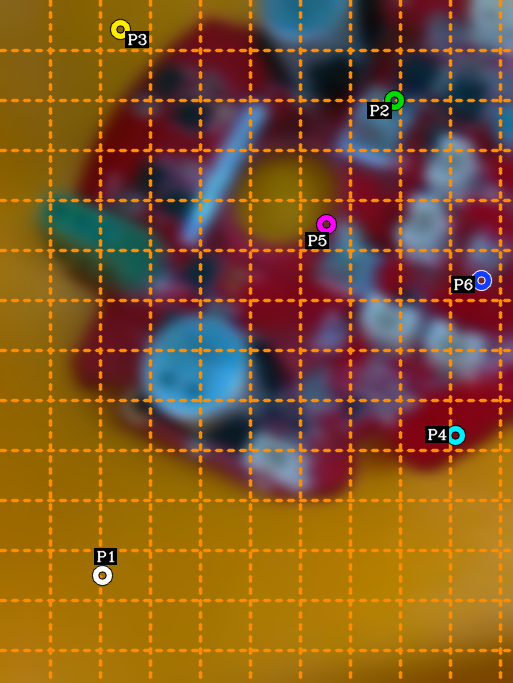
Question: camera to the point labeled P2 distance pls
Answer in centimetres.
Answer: 16.7 centimetres

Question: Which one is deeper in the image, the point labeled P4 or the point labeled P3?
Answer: the point labeled P3

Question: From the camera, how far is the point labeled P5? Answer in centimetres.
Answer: 16.4 centimetres

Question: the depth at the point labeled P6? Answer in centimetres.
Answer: 15.5 centimetres

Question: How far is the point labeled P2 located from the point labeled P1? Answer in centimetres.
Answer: 9.2 centimetres

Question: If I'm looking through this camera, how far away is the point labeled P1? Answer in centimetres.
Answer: 16.4 centimetres

